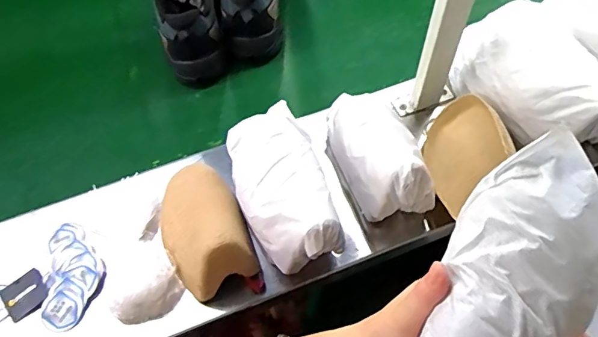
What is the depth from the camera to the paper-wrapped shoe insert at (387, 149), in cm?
59.1
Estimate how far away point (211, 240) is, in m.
0.517
